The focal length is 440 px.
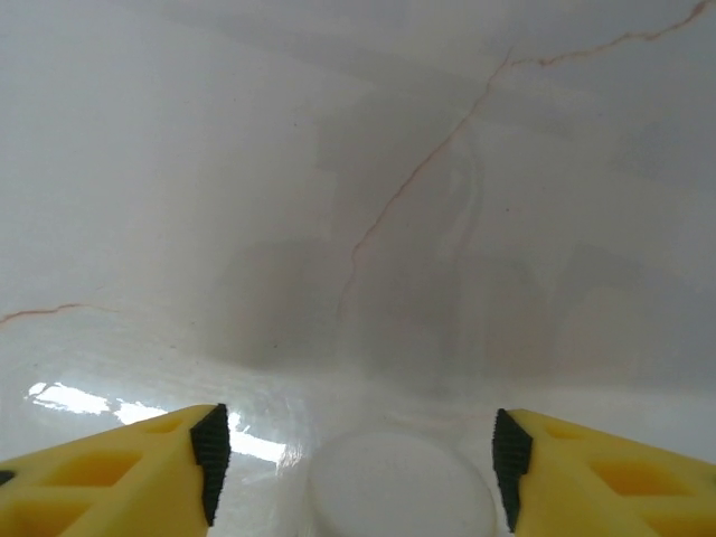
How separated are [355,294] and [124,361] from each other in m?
0.059

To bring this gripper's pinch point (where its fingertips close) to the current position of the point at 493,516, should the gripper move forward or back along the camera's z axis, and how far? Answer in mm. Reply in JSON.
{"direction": "forward", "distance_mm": 18}

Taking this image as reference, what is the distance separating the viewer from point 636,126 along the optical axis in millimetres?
86

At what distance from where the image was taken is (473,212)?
9.2 cm

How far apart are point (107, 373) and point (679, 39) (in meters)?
0.142

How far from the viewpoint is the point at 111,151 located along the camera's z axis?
3.66 inches

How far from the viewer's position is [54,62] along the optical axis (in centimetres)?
8.9

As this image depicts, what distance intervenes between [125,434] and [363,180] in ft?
0.212

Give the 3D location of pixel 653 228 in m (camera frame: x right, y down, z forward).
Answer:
(0.062, -0.008, 0.091)

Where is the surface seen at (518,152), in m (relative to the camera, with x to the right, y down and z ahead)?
(0.033, -0.023, 0.089)

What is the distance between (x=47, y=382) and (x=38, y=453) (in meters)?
0.052

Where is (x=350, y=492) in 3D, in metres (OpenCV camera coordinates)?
(-0.001, 0.057, 0.111)

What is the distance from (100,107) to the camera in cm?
9.1

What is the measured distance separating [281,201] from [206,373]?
46 mm

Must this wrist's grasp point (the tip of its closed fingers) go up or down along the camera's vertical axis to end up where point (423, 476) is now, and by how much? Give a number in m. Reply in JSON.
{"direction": "down", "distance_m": 0.018}

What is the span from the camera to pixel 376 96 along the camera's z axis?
8.7 centimetres

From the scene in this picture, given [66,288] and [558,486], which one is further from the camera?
[66,288]

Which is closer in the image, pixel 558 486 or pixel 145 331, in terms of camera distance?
pixel 558 486

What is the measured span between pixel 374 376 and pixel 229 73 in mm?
73

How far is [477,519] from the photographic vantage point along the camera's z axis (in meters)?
0.111

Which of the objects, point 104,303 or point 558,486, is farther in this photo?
point 104,303

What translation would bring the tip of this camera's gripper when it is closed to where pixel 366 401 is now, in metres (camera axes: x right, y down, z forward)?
(0.001, -0.002, 0.012)

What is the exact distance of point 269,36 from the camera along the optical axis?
0.280 ft

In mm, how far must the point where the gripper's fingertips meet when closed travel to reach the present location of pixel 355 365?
15

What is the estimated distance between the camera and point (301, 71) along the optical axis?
87mm
